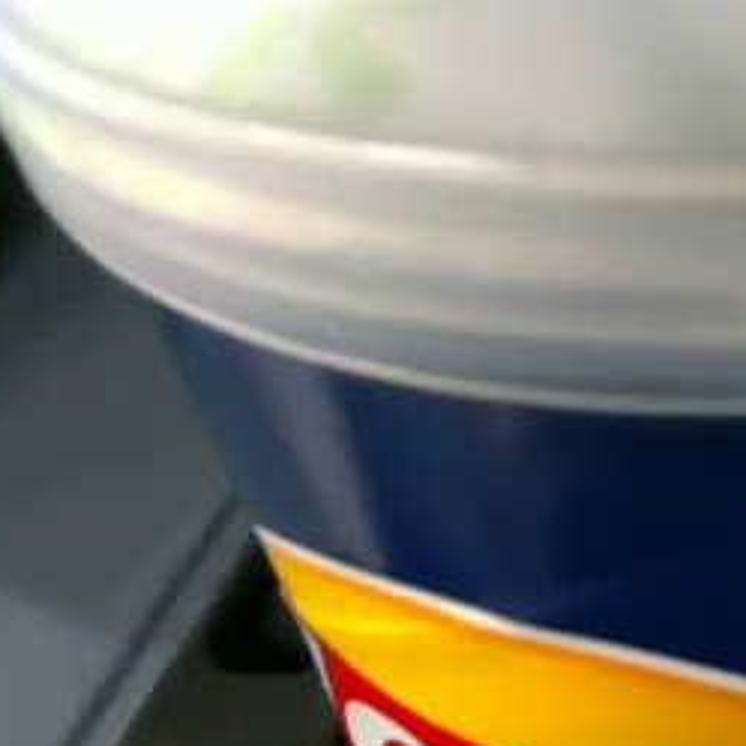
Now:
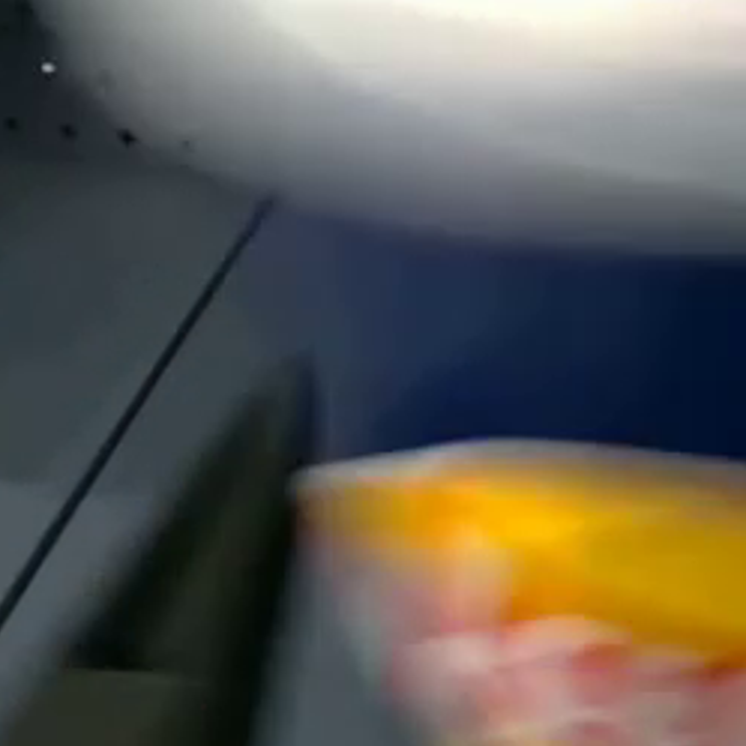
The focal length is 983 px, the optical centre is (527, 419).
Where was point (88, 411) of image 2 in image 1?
[152, 546]
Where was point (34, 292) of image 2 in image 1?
[115, 394]
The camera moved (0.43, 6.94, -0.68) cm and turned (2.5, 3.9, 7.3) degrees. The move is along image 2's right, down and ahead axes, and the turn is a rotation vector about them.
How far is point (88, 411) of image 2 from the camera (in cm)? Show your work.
Same point in image 1: (152, 546)
Lens distortion: small
Without the rotation = (152, 546) rotated by (-2.5, -3.9, -7.3) degrees = (93, 647)
Disparity in y = 647 - 411 = 236 px
Pixels from centre = 647 - 419 = 228 px
Depth = (focal length * move down - pixels from centre * move ahead) / disparity = (983 * 6.94 - 228 * (-0.68)) / 236 = (6822.02 - (-155.04)) / 236 = 6977.06 / 236 = 29.6 cm
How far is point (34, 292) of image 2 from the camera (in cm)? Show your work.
Same point in image 1: (115, 394)
Lens distortion: small
Without the rotation = (115, 394) rotated by (-2.5, -3.9, -7.3) degrees = (37, 495)
Disparity in y = 495 - 292 = 203 px
Pixels from centre = 495 - 419 = 76 px
Depth = (focal length * move down - pixels from centre * move ahead) / disparity = (983 * 6.94 - 76 * (-0.68)) / 203 = (6822.02 - (-51.68)) / 203 = 6873.7 / 203 = 33.9 cm
